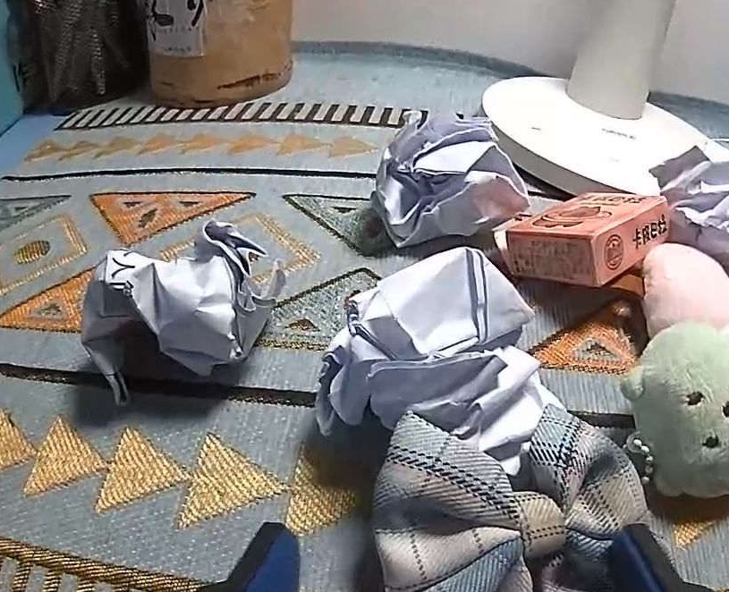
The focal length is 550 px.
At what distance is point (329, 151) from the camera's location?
0.901 feet

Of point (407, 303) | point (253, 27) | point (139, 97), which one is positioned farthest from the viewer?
point (139, 97)

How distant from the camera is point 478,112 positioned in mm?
319

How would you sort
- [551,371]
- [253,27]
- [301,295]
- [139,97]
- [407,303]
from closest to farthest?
[407,303] → [551,371] → [301,295] → [253,27] → [139,97]

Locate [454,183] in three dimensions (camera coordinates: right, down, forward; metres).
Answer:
(0.031, -0.041, 0.194)

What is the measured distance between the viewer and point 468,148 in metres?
0.19

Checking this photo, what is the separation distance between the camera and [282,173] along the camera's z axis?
0.842 feet

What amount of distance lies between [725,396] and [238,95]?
12.01 inches

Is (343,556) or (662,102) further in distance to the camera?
(662,102)

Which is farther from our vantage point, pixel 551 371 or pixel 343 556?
pixel 551 371

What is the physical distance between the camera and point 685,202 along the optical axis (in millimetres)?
185

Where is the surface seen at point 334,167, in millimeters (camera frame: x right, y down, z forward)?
(-16, -62, 261)

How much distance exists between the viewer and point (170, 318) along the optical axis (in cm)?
13.7

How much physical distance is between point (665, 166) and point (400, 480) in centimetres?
17.6

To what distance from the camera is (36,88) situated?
1.126 ft

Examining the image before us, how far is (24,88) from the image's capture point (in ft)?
1.10

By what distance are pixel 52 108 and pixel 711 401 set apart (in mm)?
421

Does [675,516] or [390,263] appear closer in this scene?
[675,516]

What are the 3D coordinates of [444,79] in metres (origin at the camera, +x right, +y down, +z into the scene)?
(0.049, -0.151, 0.356)

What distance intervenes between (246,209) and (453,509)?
6.62 inches

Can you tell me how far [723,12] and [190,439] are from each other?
0.43 m

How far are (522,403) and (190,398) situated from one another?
0.10 metres

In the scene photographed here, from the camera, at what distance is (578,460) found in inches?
4.22
